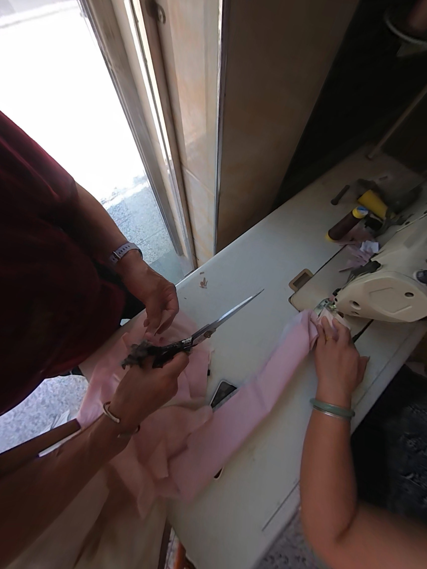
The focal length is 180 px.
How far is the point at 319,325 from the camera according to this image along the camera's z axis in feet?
1.464

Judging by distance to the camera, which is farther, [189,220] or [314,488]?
[189,220]

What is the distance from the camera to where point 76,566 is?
0.221 metres

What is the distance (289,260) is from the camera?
1.697 ft

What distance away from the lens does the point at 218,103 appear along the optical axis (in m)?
0.326

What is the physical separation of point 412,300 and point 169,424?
48.8 cm

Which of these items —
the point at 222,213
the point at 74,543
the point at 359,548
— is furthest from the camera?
the point at 222,213

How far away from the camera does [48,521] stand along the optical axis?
20.3cm

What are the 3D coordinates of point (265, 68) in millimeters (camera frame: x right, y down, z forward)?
(104, -433, 360)

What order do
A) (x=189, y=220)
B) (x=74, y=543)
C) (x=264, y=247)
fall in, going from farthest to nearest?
(x=189, y=220) > (x=264, y=247) > (x=74, y=543)

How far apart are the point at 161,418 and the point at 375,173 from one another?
94.9cm

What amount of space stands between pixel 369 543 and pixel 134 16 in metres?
0.915

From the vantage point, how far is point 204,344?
435 millimetres

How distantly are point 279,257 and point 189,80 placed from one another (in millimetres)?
427

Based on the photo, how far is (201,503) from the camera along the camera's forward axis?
0.330 m

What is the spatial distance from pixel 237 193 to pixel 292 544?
1.467 m

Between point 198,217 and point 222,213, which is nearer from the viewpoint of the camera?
point 222,213

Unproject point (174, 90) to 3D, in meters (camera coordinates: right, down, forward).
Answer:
(-0.082, -0.409, 0.379)

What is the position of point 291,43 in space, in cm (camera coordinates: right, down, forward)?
(13.6, -42.0, 31.4)

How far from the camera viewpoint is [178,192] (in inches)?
25.95

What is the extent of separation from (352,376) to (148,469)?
0.419 metres

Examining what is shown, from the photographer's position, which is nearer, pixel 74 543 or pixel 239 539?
pixel 74 543

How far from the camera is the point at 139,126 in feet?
1.906
